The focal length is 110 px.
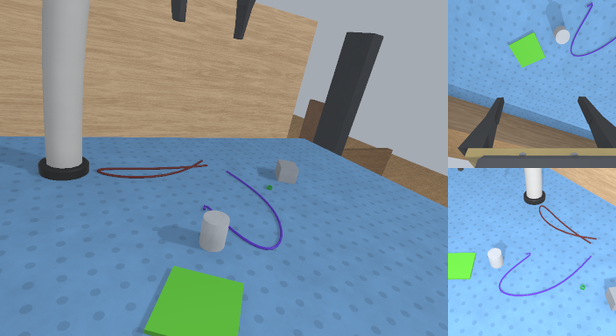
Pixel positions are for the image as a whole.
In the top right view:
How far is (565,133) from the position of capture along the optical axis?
0.722 m

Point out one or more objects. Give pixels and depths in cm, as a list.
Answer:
- cylinder [561, 35]: 32.5 cm
- tile [527, 50]: 39.6 cm

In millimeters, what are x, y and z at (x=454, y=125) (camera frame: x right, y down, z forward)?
(-323, 175, 467)

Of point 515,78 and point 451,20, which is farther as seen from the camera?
point 515,78

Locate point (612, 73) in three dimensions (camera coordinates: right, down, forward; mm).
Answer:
(318, -41, 460)

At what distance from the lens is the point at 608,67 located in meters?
0.443

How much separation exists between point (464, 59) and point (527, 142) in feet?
1.550

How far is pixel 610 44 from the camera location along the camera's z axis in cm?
38.9

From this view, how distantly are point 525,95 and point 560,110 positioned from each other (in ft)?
0.701

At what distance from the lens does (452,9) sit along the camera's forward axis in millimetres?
327

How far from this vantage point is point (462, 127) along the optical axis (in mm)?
477

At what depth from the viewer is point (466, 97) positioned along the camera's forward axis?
0.555 meters

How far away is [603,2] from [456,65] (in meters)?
0.532

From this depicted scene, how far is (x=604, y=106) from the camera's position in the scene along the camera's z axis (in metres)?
0.581

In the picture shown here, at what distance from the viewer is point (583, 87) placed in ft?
1.661

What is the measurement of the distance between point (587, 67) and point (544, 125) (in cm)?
42.3
